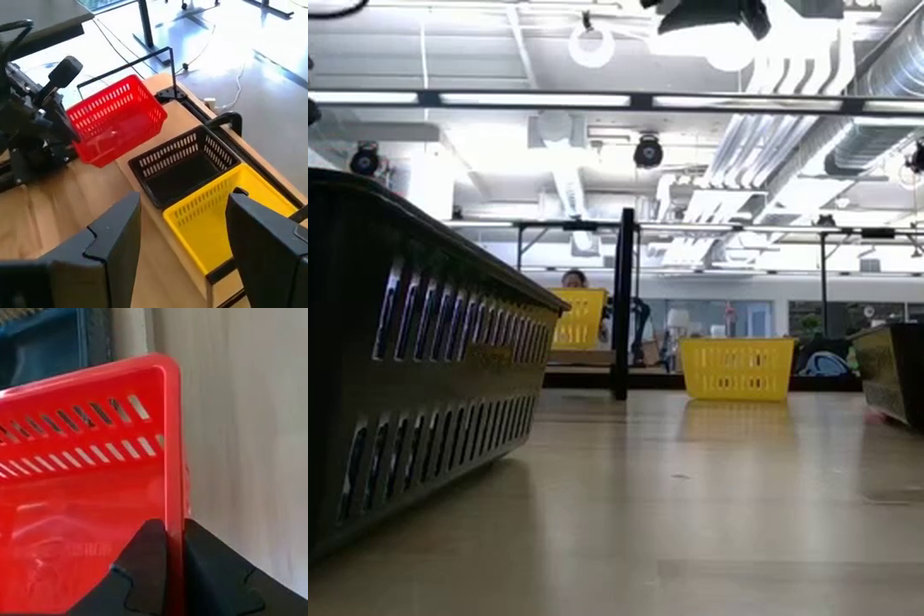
The point at 90,594 lies at roughly 6.4 cm from the camera.
The z-distance from the camera to the point at 176,452 is 10.1 cm.
Along the camera's viewing axis, the point at 123,392 is 12.6 cm out.
The range from the camera to the point at 284,531 is 22.9 cm.
Looking through the camera, the point at 105,409 is about 13.4 cm away.
The photo places the point at 284,345 at a depth of 23.6 cm.
